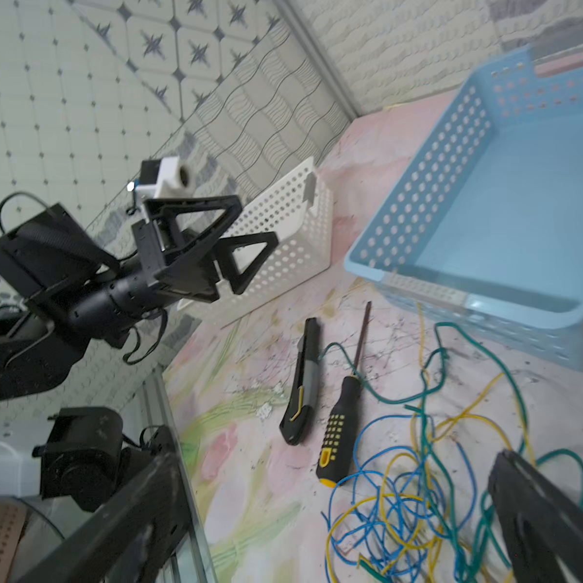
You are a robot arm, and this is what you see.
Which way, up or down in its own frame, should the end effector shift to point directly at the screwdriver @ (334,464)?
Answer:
down
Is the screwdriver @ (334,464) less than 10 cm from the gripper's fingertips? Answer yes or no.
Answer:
no
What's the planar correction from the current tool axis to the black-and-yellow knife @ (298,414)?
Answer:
left by 3.6 cm, down by 17.4 cm
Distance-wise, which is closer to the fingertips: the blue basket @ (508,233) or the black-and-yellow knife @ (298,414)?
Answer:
the black-and-yellow knife
